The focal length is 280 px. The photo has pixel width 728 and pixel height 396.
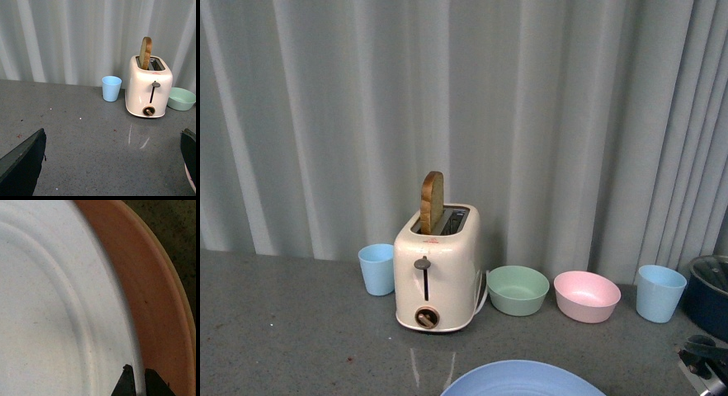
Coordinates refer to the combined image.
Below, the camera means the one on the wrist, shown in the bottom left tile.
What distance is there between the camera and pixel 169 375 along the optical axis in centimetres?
12.5

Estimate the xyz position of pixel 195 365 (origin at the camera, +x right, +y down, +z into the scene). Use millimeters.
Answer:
(42, 29, 119)

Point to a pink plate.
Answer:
[161, 306]

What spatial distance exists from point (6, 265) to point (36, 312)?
1.14 inches

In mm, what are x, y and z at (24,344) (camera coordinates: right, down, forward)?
(-35, 22, 133)

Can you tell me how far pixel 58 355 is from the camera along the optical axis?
0.126 metres

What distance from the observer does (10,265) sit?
13.8 centimetres

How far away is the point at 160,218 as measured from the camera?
0.151 meters

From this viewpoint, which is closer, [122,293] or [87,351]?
[122,293]

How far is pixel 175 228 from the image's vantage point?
146mm

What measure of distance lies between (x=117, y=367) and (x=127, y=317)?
37mm

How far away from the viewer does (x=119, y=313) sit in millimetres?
82

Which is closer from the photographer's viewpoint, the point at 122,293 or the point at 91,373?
the point at 122,293

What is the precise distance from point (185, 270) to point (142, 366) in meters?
0.077

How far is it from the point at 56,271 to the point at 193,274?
2.67 inches

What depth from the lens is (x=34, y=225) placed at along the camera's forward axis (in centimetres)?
12.7

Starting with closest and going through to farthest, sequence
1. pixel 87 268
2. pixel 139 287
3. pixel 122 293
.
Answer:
1. pixel 122 293
2. pixel 87 268
3. pixel 139 287

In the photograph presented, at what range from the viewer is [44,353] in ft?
0.421
